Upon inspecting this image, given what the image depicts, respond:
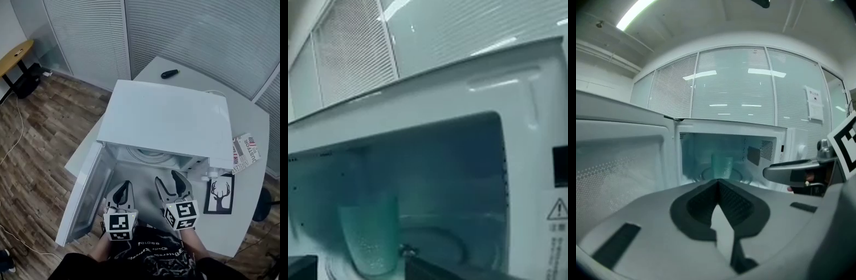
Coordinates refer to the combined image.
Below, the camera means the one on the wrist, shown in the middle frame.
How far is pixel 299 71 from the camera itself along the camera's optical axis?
7.183 ft

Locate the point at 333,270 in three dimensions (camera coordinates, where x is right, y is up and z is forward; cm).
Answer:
(-12.2, -18.6, 22.6)

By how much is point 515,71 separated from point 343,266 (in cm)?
30.1

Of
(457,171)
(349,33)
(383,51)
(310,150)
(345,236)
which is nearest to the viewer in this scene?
(310,150)

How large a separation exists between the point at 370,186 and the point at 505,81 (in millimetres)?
394

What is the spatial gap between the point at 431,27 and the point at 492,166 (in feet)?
2.850

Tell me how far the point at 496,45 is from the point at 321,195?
83.6 centimetres

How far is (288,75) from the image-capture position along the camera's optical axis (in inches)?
97.78

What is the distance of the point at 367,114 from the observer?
0.145 meters

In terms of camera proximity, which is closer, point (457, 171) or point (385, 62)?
point (457, 171)

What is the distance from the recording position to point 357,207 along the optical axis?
20.2 centimetres

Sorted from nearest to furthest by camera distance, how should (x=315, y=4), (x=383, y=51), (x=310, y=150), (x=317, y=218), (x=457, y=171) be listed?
(x=310, y=150) → (x=317, y=218) → (x=457, y=171) → (x=383, y=51) → (x=315, y=4)

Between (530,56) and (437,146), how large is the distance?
30.0cm

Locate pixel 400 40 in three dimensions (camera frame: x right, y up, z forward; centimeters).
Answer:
(-13.4, 57.7, 111.6)

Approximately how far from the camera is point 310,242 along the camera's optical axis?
263 mm

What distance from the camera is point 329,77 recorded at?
1685 millimetres

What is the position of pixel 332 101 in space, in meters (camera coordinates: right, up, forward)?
(-0.860, 0.377, 1.700)

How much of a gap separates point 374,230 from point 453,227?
18.4 centimetres

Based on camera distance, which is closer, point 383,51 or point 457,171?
point 457,171

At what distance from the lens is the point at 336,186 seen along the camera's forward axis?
14.11 inches

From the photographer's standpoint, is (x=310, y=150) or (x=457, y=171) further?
(x=457, y=171)

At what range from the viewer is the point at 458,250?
0.275 m

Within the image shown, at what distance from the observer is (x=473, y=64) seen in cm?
12.1
